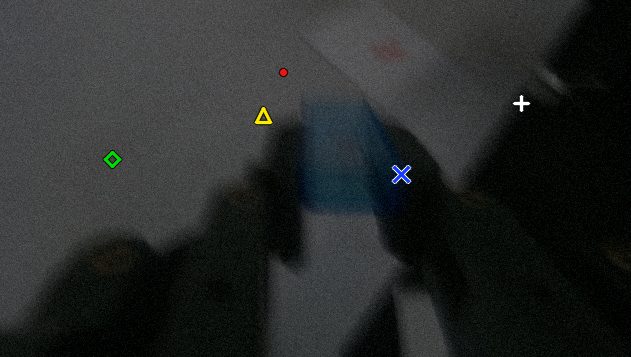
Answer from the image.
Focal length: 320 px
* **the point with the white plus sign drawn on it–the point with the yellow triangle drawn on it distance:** 10.7in
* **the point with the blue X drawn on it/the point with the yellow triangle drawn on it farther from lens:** the point with the yellow triangle drawn on it
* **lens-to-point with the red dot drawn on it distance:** 9.5in
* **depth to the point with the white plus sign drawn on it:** 12.9in
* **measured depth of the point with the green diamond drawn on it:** 7.0in
